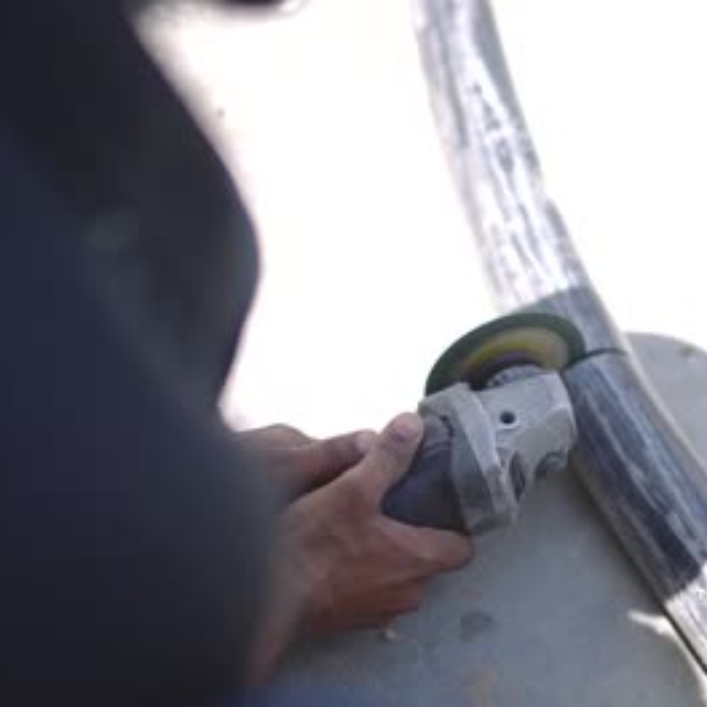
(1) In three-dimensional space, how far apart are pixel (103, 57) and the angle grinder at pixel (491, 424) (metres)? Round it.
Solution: 0.6 m
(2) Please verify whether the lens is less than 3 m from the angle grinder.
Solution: yep
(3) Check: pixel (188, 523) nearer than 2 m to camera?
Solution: yep
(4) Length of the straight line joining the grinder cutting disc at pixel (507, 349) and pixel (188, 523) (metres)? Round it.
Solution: 0.7 m
